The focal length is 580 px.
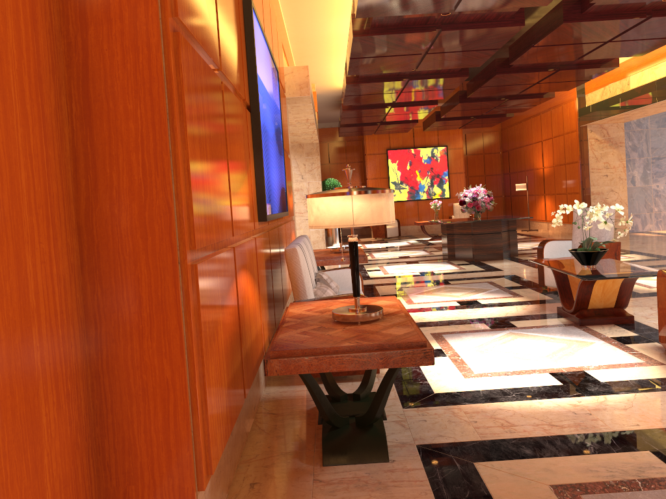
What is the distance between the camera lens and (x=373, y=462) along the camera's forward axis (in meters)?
2.68

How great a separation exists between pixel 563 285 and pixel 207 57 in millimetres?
4338

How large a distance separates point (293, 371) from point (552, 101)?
15732 mm

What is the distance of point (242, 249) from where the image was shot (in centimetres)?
302

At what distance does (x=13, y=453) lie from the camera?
57.8 inches

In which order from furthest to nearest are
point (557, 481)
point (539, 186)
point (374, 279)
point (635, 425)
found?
point (539, 186) → point (374, 279) → point (635, 425) → point (557, 481)

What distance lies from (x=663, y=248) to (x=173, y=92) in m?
10.8

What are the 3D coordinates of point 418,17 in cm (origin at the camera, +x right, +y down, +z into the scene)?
(102, -251, 690)

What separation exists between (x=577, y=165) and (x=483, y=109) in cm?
296

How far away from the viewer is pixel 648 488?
2300mm

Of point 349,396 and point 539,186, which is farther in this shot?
point 539,186

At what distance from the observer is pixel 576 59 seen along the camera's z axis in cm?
974

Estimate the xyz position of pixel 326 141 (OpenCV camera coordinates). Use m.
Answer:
(-0.23, -3.09, 21.07)

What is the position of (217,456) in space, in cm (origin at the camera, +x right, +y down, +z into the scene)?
(-42, 85, 212)

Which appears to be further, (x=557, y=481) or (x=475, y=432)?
(x=475, y=432)

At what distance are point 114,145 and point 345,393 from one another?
200cm

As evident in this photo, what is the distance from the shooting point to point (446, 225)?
10.8 meters

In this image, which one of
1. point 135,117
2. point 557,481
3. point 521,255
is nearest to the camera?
point 135,117

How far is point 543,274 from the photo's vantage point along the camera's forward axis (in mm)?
6962

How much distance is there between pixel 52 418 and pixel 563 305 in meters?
4.82

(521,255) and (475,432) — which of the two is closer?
(475,432)

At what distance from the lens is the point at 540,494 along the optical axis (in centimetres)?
231

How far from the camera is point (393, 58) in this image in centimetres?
846
